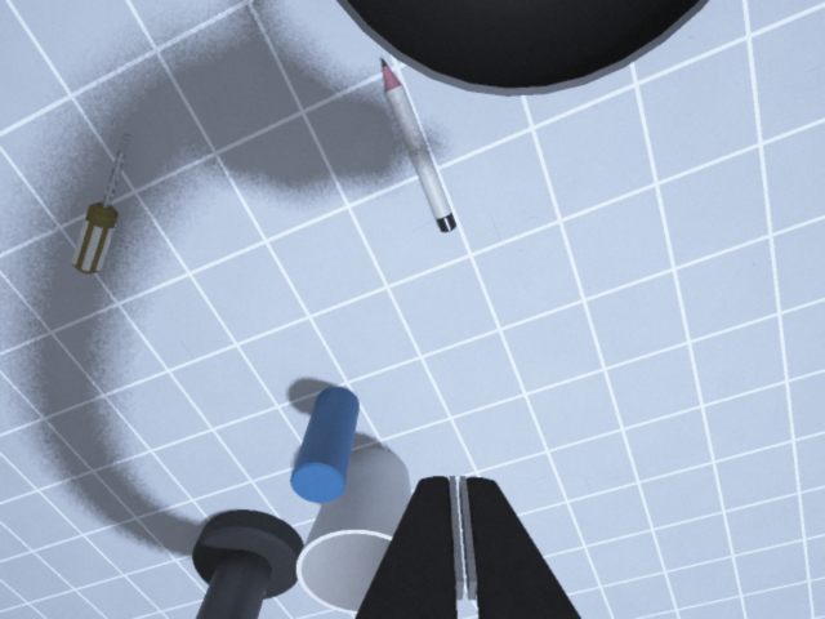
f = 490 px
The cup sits 21 centimetres from the gripper's fingertips.
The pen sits 20 centimetres from the gripper's fingertips.
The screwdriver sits 27 centimetres from the gripper's fingertips.
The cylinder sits 19 centimetres from the gripper's fingertips.
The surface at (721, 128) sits 26 centimetres from the gripper's fingertips.
